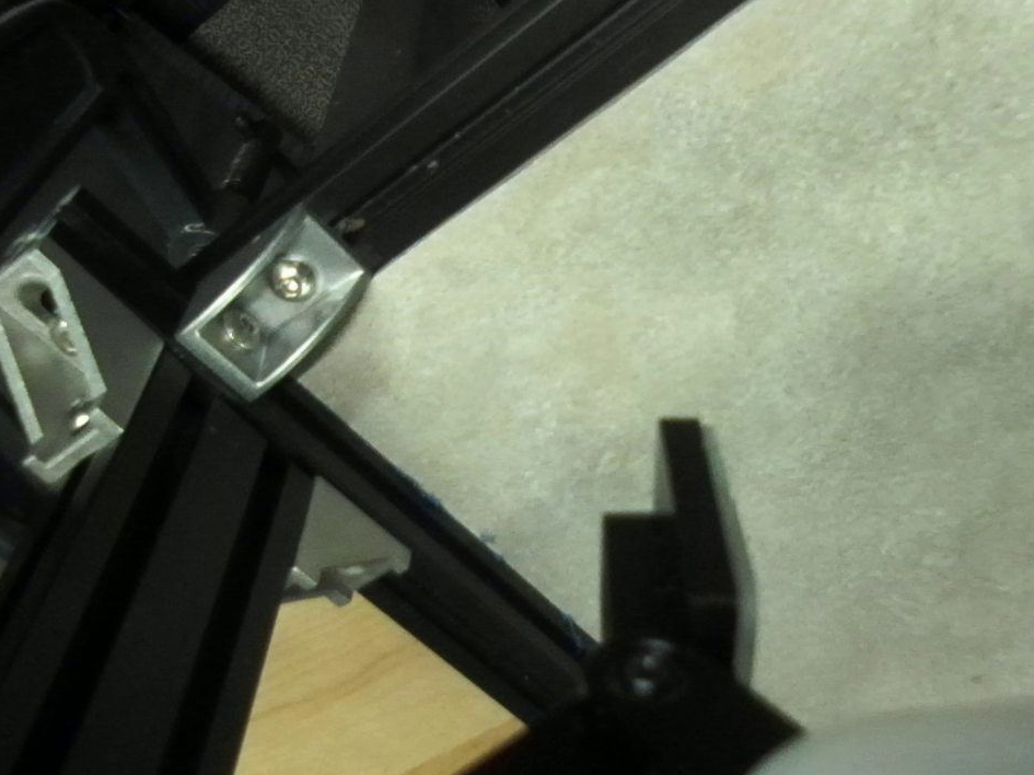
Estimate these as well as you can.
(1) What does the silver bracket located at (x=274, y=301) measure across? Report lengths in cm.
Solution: I'd say 2.3 centimetres.
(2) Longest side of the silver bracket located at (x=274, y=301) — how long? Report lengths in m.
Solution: Approximately 0.034 metres.
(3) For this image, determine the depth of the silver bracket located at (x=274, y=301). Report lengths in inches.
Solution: That's 8.9 inches.
